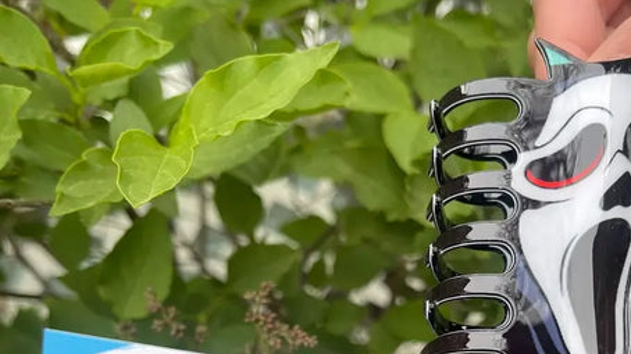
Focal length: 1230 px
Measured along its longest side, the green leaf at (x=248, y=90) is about 43 mm.
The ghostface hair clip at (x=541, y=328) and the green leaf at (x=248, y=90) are 90 mm apart.
